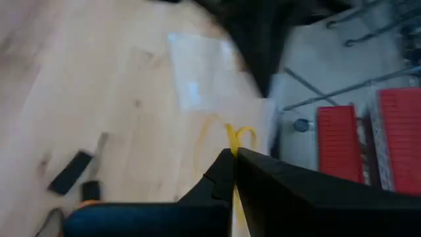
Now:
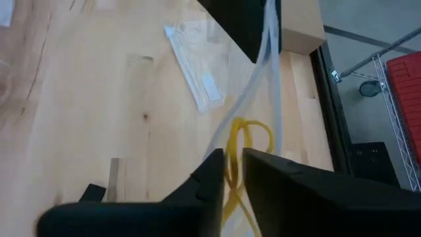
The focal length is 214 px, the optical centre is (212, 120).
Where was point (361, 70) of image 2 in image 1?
[299, 108]
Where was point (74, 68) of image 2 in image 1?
[82, 43]
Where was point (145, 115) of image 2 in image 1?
[137, 102]
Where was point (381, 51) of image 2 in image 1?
[316, 98]
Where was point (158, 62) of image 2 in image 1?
[155, 60]
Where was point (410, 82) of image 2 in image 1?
[330, 128]
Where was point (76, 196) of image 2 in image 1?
[64, 159]
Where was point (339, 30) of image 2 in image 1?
[290, 71]
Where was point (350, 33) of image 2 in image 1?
[298, 76]
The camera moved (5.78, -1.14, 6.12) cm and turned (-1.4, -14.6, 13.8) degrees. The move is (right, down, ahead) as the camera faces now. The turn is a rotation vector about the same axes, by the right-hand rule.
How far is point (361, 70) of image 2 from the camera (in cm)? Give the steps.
Match in image 1: (299, 108)
Lens distortion: small
Corrected for the turn = (299, 108) rotated by (1.4, 14.6, -13.8) degrees = (364, 70)
Disparity in x = 364 - 361 = 3 px, too small to triangulate
Depth by eye ≈ 127.3 cm
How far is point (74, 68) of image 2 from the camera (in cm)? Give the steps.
Match in image 1: (82, 43)
Lens distortion: small
Corrected for the turn = (82, 43) rotated by (1.4, 14.6, -13.8) degrees = (134, 70)
Disparity in x = 134 - 74 = 60 px
Pixels from centre = 134 - 212 = -78 px
Depth = (focal length · move right - pixels from centre · move ahead) / disparity = (214 · 5.78 - (-78) · 6.12) / 60 = (1236.92 - (-477.36)) / 60 = 1714.28 / 60 = 28.6 cm
